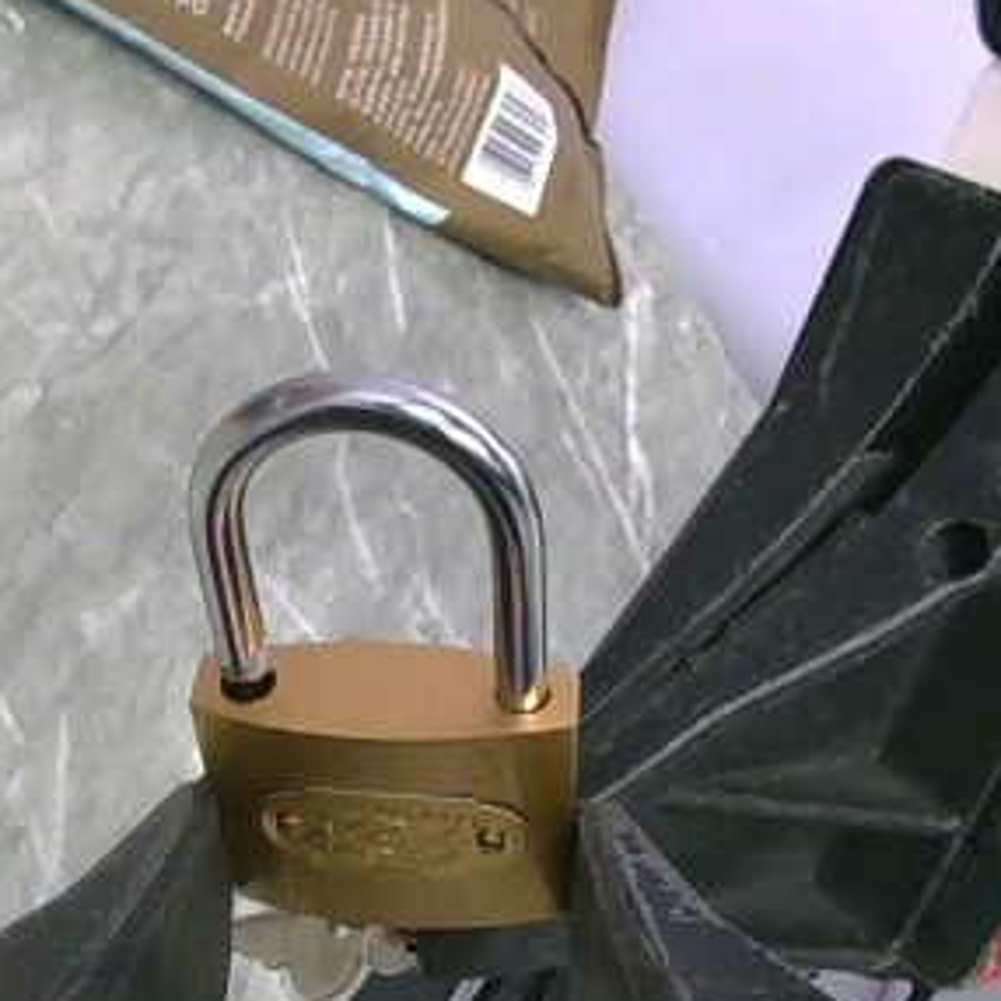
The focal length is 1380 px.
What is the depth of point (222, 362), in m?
0.424
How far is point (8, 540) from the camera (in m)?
0.357
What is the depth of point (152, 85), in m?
0.431
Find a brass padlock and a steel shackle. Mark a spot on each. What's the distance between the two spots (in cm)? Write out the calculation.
Brass padlock: pixel (390, 778), depth ≈ 13.0 cm
Steel shackle: pixel (320, 404), depth ≈ 11.7 cm
Gap in the image plane ≈ 3.3 cm
Depth gap = 13.0 - 11.7 = 1.3 cm
Distance = sqrt(gap in the image plane^2 + depth gap^2) = sqrt(3.3^2 + 1.3^2) = 3.5 cm
